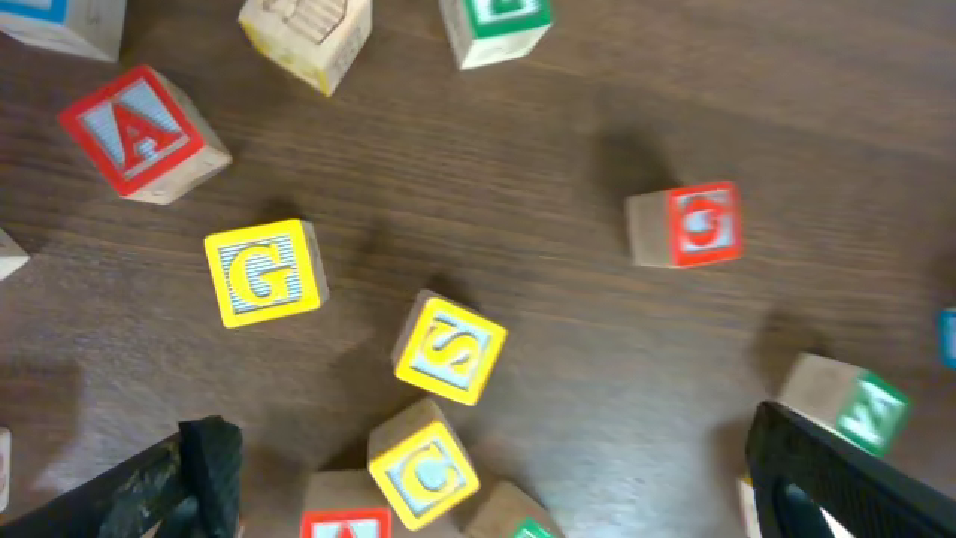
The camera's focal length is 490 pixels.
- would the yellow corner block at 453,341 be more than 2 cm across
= yep
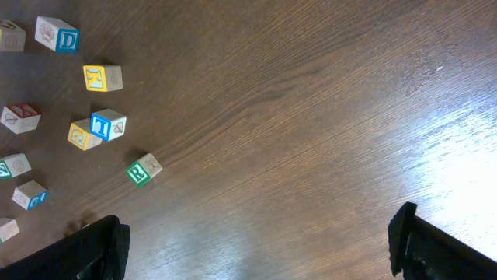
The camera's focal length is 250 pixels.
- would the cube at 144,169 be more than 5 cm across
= nope
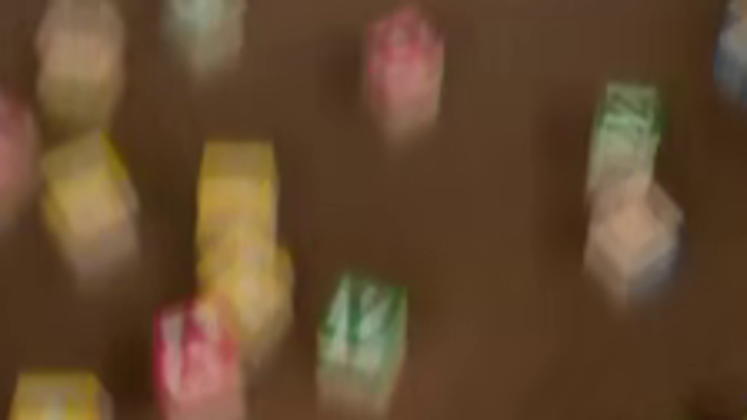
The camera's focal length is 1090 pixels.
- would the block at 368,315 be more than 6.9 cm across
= nope
